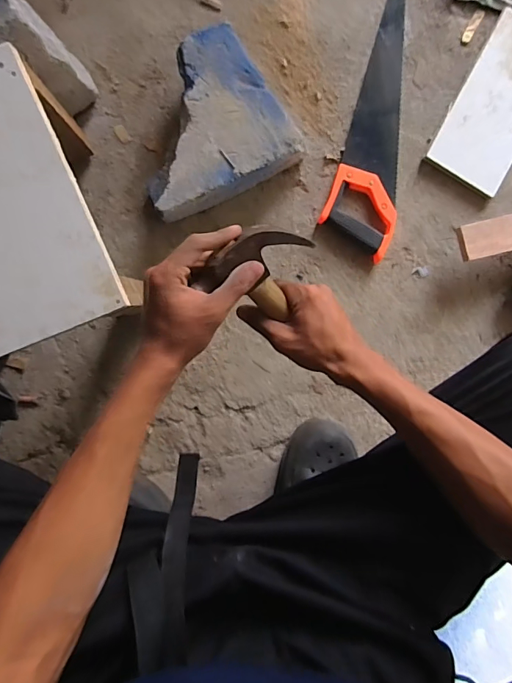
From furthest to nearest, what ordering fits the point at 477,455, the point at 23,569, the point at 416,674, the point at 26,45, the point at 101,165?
1. the point at 101,165
2. the point at 26,45
3. the point at 416,674
4. the point at 477,455
5. the point at 23,569

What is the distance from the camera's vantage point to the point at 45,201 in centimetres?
43.7

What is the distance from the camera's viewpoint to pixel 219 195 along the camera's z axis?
24.12 inches

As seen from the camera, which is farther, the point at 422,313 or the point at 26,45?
the point at 422,313

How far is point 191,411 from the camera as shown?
68.4cm

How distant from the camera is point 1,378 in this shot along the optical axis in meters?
0.646

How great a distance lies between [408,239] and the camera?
0.683 m

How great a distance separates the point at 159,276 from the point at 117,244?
353 millimetres

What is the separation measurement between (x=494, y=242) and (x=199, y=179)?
0.464 metres

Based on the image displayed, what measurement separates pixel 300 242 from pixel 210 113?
1.062ft

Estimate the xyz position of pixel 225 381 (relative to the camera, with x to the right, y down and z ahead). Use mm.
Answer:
(-49, 65, 685)

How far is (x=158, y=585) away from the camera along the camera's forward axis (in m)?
0.397

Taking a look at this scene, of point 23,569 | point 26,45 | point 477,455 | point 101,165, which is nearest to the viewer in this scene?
point 23,569

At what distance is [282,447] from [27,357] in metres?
0.430

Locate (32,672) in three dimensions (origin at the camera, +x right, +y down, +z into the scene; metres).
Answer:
(-0.150, 0.222, 0.290)

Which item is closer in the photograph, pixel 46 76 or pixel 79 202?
pixel 79 202

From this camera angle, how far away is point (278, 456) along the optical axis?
2.300 feet

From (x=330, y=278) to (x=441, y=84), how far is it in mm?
365

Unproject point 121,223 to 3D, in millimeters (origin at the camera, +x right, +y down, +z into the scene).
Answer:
(-209, -184, 647)

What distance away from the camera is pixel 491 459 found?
34.4cm

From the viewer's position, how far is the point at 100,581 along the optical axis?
13.00 inches

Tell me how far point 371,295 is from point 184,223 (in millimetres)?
330
